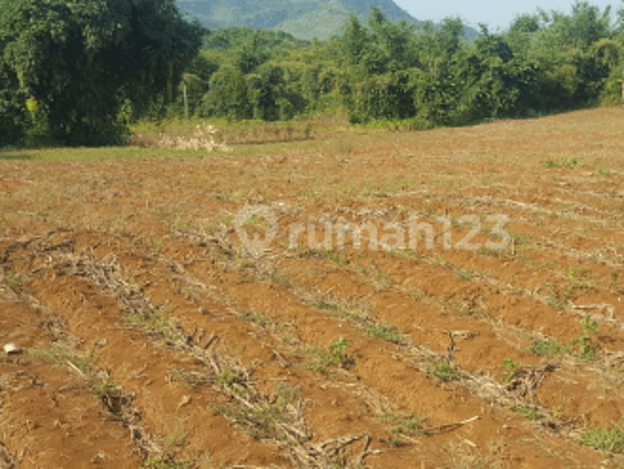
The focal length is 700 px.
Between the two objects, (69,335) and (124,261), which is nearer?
(69,335)

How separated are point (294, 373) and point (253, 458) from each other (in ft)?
4.09

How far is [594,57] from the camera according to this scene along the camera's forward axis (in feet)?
131

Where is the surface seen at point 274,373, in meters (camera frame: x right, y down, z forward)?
(-0.29, 1.10, 5.58)

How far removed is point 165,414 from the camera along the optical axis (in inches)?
197

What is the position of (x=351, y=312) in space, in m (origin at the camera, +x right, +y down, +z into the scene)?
(0.40, 0.77, 6.88)

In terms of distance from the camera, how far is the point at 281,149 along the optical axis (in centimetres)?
2075

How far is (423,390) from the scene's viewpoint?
206 inches

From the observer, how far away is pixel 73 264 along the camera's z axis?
841cm

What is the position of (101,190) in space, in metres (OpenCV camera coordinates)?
(-3.86, -0.81, 13.29)

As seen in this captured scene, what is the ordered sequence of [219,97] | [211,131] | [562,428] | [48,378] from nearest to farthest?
[562,428], [48,378], [211,131], [219,97]

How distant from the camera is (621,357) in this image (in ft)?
18.4

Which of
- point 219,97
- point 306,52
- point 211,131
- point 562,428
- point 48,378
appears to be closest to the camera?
point 562,428

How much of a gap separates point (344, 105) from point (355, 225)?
22.7 m

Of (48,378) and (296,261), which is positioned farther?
(296,261)

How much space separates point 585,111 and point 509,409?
34.1m

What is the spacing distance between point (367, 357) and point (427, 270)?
91.3 inches

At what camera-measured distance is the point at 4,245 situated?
30.0 feet

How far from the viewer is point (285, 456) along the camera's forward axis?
4458mm

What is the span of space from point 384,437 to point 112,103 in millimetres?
21174

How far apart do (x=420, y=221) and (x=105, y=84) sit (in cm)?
1626

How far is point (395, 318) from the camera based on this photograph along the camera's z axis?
6.71 m

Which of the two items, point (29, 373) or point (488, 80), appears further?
point (488, 80)
